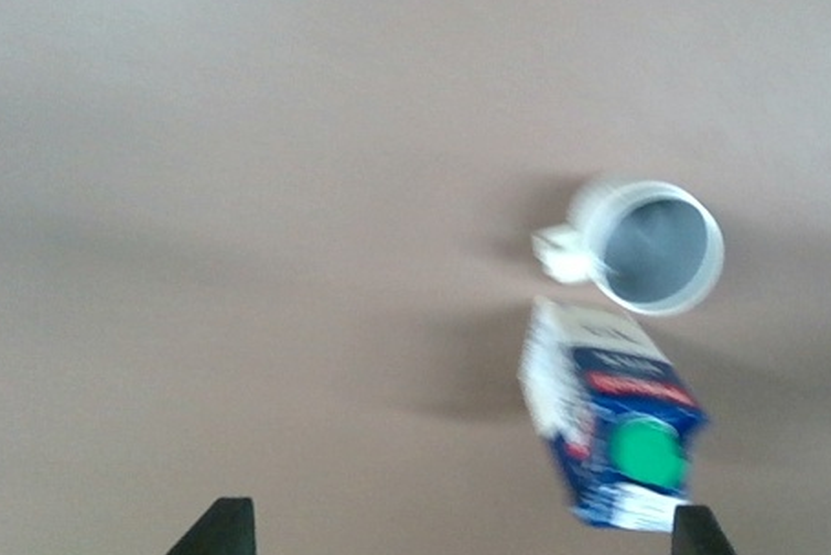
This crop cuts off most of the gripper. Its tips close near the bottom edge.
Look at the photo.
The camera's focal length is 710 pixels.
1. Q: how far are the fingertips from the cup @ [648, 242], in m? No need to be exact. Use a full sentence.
The gap between the jaw tips and the cup @ [648, 242] is about 0.41 metres.
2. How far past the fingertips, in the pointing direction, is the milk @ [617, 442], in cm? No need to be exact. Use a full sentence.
Ignoring sideways offset, the milk @ [617, 442] is ahead of the fingertips along the gripper's pointing direction by 21 centimetres.
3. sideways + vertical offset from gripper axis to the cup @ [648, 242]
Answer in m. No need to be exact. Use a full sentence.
To center the cup @ [648, 242] on the tool axis, the gripper moves 0.12 metres to the right and 0.05 metres up.
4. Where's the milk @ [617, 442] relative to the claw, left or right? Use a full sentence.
The milk @ [617, 442] is positioned to the gripper's right.
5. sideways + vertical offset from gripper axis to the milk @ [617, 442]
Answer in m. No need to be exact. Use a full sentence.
The in-plane displacement from the gripper axis to the milk @ [617, 442] amounts to 0.07 metres to the right and 0.05 metres down.
